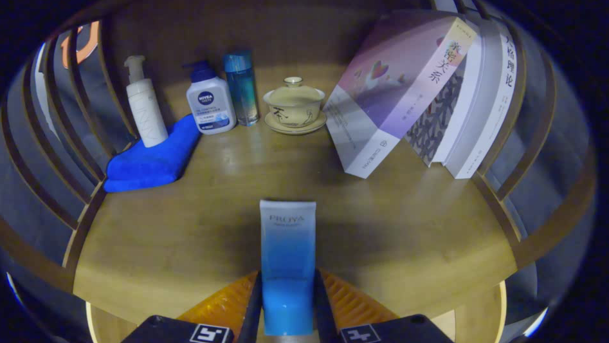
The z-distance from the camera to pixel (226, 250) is 0.151 m.
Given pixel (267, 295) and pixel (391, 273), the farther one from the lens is pixel (391, 273).
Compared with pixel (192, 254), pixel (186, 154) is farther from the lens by 0.100 m.
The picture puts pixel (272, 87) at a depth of 0.294 m.
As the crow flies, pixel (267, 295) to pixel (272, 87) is 0.305 m.
